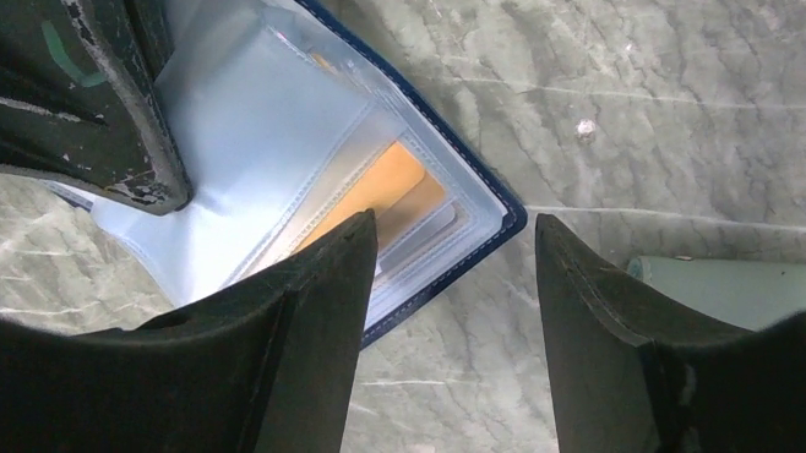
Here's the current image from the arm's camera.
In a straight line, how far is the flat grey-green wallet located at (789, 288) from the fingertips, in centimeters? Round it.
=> I'd put it at 11 cm.
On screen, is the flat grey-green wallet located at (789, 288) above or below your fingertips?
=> In the image, the flat grey-green wallet located at (789, 288) is below the fingertips.
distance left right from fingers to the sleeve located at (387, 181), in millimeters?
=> 19 mm left.
